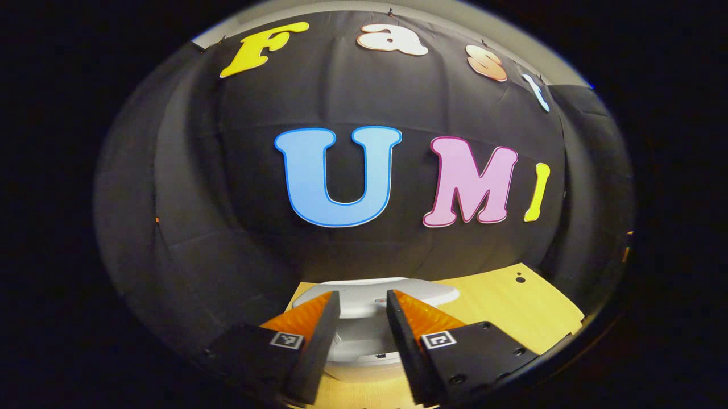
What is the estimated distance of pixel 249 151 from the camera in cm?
41.0

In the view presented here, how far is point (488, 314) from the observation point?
436 millimetres

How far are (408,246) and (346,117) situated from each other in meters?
0.478

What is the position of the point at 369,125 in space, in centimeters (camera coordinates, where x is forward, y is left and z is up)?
(41.3, -1.4, 24.1)

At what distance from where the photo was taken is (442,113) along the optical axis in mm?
410

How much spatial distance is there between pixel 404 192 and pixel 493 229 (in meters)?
0.422

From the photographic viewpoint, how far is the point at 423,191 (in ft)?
1.635

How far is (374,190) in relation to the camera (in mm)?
485

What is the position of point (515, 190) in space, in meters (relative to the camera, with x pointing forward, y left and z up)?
(0.515, -0.573, 0.085)

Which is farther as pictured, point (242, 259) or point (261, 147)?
point (242, 259)

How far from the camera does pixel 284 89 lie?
0.348m

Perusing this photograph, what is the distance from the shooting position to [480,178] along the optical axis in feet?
1.593

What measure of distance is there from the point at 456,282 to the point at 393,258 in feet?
1.140

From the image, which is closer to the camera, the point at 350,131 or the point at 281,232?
the point at 350,131

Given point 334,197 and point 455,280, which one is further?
point 455,280

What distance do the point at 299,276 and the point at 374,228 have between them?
1.199ft

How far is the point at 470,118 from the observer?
0.416 m
